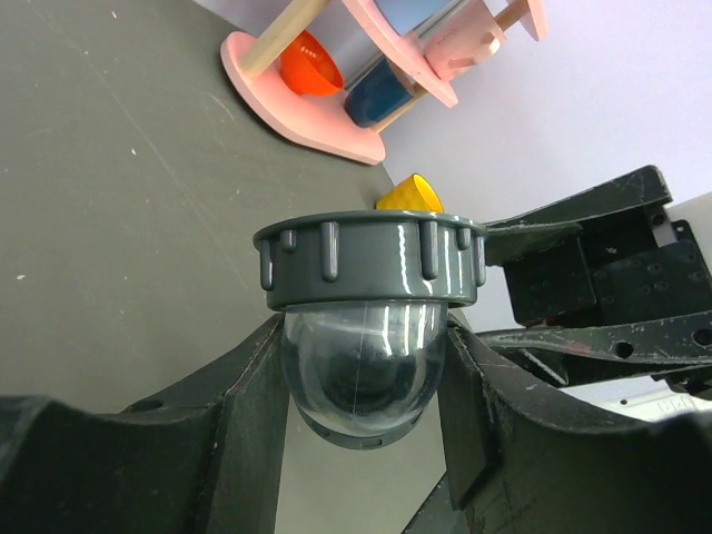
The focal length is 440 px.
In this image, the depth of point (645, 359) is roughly 19.1 centimeters.
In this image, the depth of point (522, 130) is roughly 81.0 centimeters.
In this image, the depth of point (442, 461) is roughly 51.9 centimeters.
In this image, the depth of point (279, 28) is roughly 51.0 centimeters.
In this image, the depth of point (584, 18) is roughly 74.8 centimeters.
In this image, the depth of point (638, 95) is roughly 71.3 centimeters.
